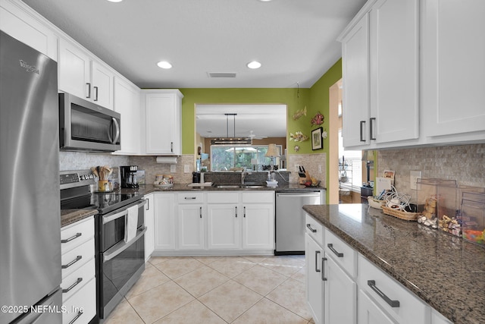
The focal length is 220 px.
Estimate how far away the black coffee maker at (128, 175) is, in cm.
300.2
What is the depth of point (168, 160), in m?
3.332
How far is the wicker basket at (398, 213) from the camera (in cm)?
136.9
